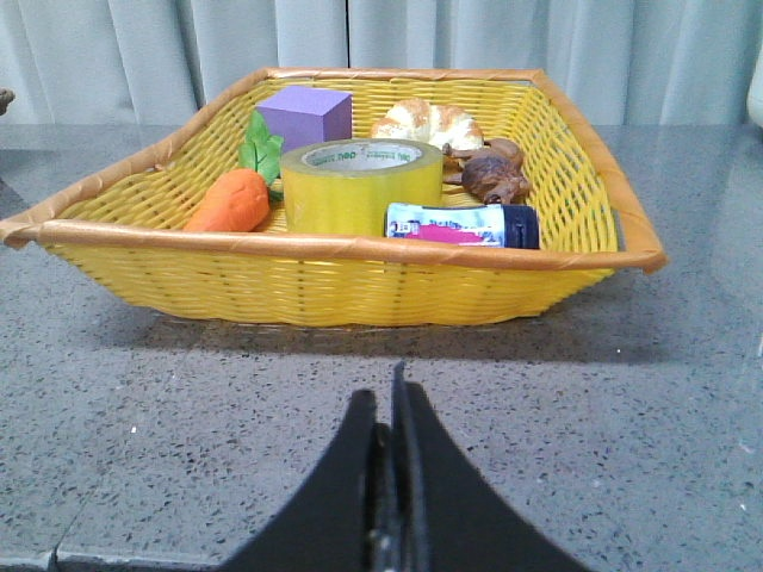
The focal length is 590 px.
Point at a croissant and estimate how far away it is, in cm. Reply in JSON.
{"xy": [426, 124], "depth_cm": 49.0}
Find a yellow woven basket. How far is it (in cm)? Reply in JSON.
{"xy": [346, 280], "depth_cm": 26.2}
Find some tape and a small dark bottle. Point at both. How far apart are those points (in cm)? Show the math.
Tape: pixel (360, 184), depth ≈ 35.2 cm
Small dark bottle: pixel (461, 223), depth ≈ 30.0 cm
Gap in the image plane ≈ 6.0 cm
Depth gap = 35.2 - 30.0 = 5.2 cm
Total distance = √(gap in the image plane² + depth gap²) = √(6.0² + 5.2²) = 7.9 cm
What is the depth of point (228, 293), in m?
0.28
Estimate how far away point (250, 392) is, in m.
0.26
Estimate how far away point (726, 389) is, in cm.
25.7
